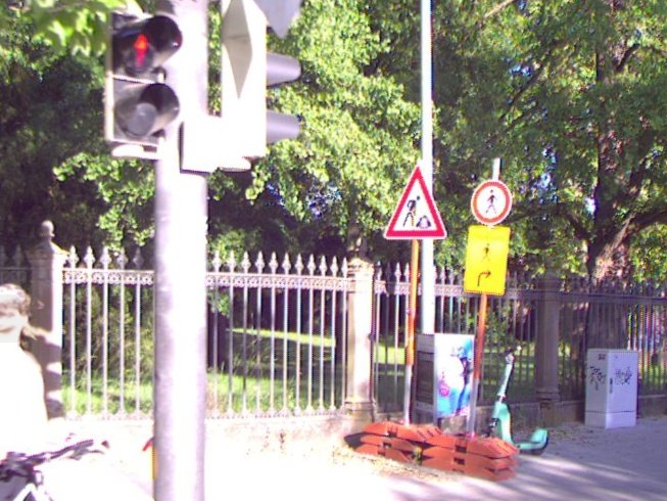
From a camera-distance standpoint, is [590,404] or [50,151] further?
[50,151]

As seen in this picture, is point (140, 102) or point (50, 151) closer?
point (140, 102)

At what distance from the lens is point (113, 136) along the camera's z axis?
170 inches

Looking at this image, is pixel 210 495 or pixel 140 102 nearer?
pixel 140 102

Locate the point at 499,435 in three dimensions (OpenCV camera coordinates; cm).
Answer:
(170, 184, 1058)

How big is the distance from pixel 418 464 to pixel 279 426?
150 centimetres

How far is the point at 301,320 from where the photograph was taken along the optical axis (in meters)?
11.0

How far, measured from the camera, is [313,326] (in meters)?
11.1

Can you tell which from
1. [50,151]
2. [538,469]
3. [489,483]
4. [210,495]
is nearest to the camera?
[210,495]

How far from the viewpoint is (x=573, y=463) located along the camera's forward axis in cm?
1079

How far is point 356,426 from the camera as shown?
11245 millimetres

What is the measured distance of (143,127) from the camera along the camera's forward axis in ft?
14.6

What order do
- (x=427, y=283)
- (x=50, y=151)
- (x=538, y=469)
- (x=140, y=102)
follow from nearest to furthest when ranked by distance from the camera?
1. (x=140, y=102)
2. (x=538, y=469)
3. (x=427, y=283)
4. (x=50, y=151)

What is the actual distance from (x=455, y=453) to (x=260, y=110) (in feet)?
19.8

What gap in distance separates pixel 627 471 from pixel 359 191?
6296mm

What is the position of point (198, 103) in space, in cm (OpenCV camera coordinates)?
(-62, -64, 465)

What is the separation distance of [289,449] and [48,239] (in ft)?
64.7

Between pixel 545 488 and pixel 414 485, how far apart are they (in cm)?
123

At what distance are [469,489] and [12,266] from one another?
4848 mm

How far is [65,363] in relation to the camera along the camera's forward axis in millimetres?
28468

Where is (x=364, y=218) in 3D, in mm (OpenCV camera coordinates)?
(386, -402, 13888)

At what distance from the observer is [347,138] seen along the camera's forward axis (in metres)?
12.6

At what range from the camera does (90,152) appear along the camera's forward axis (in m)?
12.0
